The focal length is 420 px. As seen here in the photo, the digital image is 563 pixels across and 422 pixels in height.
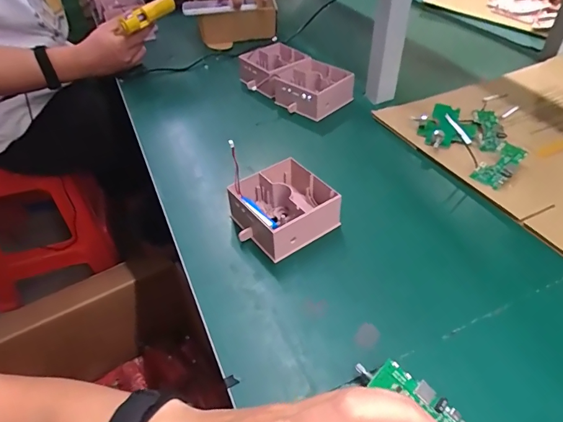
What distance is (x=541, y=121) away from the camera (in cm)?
67.2

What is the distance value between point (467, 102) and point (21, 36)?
2.915ft

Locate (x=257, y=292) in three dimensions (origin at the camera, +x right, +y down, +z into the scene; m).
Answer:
(-0.026, 0.088, 0.450)

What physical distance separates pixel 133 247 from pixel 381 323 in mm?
1387

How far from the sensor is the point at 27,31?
33.48 inches

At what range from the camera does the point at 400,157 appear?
62.3 centimetres

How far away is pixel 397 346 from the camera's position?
1.317 ft

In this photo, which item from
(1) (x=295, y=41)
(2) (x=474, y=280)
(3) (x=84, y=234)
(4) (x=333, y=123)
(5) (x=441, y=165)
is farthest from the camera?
(3) (x=84, y=234)

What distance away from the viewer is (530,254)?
0.47 m

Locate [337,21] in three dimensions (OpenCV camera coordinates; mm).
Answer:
(134, -451, 994)

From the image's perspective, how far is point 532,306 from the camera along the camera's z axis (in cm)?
42.3

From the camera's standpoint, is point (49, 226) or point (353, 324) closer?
point (353, 324)

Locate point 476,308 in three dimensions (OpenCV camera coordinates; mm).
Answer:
(199, 99, 426)

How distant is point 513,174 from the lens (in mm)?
559

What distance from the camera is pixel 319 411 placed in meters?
0.21

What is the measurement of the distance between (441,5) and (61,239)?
1.26 meters

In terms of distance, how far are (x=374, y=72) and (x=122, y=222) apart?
118.6 centimetres

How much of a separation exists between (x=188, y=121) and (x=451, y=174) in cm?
44.3

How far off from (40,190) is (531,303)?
1125 mm

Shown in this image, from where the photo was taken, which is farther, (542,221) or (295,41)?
(295,41)

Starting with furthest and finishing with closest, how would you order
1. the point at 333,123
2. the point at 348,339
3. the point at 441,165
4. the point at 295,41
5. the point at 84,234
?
the point at 84,234, the point at 295,41, the point at 333,123, the point at 441,165, the point at 348,339

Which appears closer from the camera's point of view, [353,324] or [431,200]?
[353,324]

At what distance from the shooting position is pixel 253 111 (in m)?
0.75
